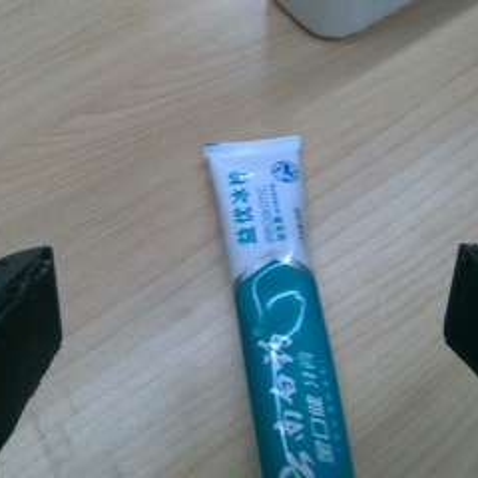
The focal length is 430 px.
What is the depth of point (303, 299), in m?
0.166
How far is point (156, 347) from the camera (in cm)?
18.4
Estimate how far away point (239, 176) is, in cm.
19.5
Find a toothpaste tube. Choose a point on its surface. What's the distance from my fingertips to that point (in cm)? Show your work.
Where the fingertips would meet: at (244, 246), depth ≈ 11.2 cm
Toothpaste tube: at (255, 166), depth ≈ 19.8 cm
Ahead = object depth − fingertip depth = 19.8 − 11.2 = 8.6 cm
Right of the fingertips ≈ 1.3 cm
Down from the fingertips ≈ -3.5 cm
Total distance = √(ahead² + right² + down²) = √(8.6² + 1.3² + (-3.5)²) = 9.4 cm
